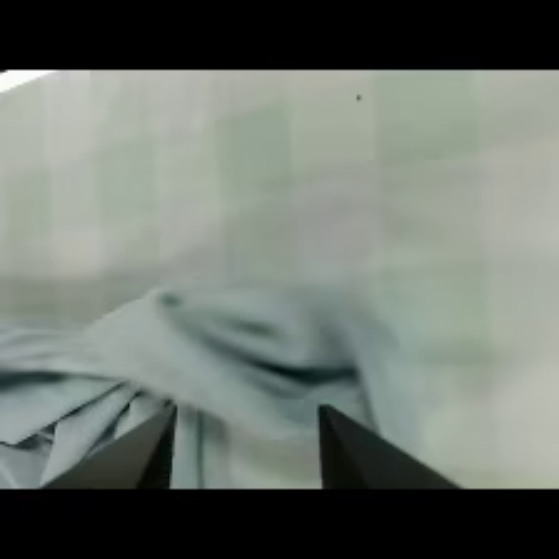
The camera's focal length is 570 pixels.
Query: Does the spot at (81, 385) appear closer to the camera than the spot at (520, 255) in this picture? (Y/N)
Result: N
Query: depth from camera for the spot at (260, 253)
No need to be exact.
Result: 11 inches
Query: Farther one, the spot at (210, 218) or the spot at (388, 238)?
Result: the spot at (210, 218)
